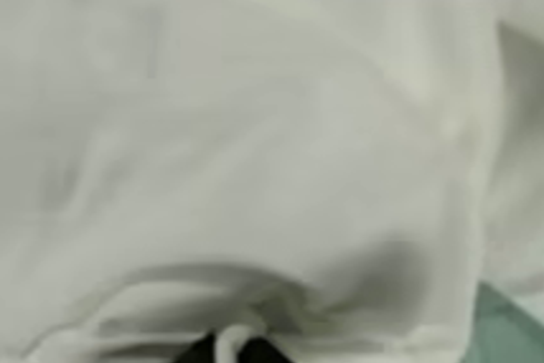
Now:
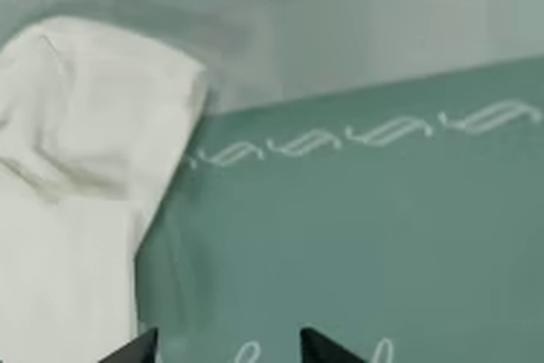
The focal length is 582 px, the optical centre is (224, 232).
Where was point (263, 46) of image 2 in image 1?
out of view
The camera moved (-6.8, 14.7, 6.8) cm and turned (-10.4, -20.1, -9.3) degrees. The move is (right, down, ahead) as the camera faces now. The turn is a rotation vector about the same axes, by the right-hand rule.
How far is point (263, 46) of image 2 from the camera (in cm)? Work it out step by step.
Same point in image 1: out of view, so can't triangulate
Depth ≈ 24.6 cm
